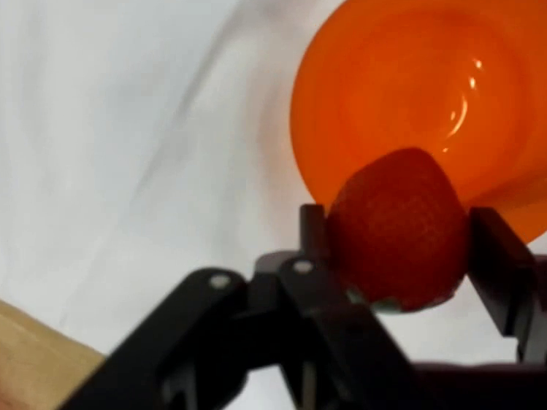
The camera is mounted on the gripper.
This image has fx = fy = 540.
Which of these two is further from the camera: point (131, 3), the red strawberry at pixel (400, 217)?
point (131, 3)
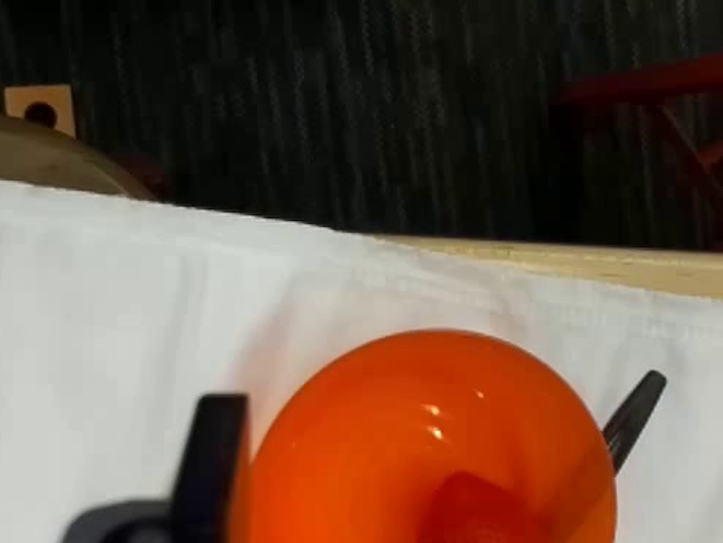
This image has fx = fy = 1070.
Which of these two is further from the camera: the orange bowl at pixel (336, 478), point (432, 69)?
point (432, 69)
